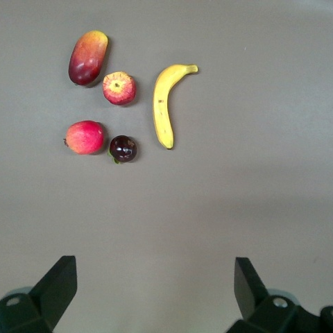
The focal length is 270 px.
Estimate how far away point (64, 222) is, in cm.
66.0
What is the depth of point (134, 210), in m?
0.651
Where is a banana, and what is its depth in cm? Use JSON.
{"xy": [164, 106], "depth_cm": 58.1}
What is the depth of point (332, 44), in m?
0.587
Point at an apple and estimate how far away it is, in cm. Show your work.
Pixel: (118, 89)
Edges: (119, 71), (119, 105)
Size in the image = 105 − 71 = 34 px
Physical size ≈ 6.7 cm
Depth = focal length × physical size ÷ size in the image = 270 × 6.7 ÷ 34 = 53.2 cm
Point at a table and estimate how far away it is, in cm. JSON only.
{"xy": [157, 278], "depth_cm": 67.1}
